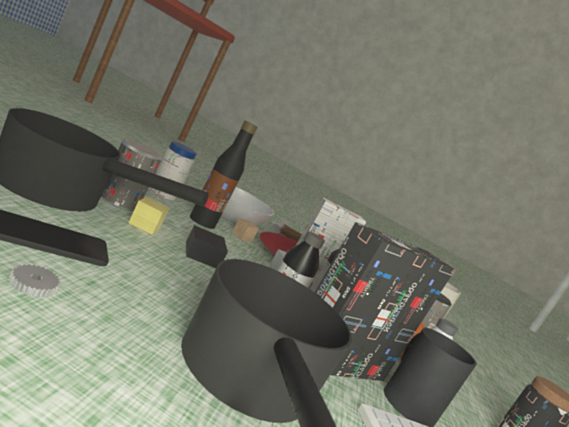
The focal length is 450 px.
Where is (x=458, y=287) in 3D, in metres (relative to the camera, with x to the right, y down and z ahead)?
(0.705, 0.301, 1.864)

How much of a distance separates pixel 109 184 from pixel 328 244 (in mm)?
404

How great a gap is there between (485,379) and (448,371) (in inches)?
16.24

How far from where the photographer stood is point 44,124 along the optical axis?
74.5 cm

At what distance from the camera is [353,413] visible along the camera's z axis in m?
0.550

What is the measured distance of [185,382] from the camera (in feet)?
1.456

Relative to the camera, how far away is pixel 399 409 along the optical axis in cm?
61.3

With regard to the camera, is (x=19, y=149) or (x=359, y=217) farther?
(x=359, y=217)

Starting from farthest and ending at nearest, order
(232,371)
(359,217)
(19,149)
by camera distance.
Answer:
(359,217)
(19,149)
(232,371)

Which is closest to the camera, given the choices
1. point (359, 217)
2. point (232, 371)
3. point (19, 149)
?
point (232, 371)

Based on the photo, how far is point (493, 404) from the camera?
0.821 m

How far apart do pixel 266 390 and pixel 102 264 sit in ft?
0.890

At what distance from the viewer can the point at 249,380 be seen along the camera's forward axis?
43.6cm

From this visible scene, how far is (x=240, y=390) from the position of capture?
439 mm

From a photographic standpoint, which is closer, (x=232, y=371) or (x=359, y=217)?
(x=232, y=371)

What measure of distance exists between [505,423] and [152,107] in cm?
218.2

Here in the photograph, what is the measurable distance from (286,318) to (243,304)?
2.35 inches

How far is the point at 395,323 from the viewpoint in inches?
24.77

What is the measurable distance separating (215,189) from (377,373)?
46.7cm

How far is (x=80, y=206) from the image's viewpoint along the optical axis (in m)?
0.684

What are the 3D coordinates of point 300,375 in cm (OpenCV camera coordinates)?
(1.2, 12.3, 34.2)

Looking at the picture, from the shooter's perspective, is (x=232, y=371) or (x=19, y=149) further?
(x=19, y=149)

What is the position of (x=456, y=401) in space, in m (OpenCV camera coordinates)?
(0.281, 0.307, 0.750)
